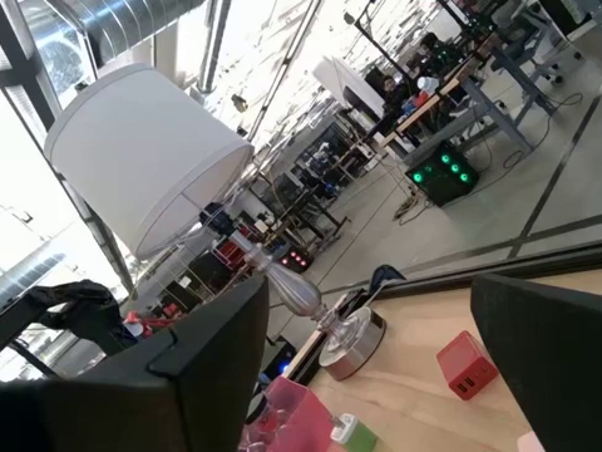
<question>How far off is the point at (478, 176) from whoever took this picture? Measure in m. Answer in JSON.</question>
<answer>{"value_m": 3.428}</answer>
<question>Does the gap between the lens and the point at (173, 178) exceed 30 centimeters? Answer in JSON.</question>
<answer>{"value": true}</answer>
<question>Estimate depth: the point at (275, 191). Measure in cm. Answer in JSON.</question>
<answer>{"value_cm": 508.1}</answer>
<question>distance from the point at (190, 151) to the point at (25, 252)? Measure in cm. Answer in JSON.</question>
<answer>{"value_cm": 505.1}</answer>
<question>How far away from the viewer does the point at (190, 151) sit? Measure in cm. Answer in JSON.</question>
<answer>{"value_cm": 57.4}</answer>
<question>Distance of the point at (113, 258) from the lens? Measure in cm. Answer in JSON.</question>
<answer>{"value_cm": 469.5}</answer>
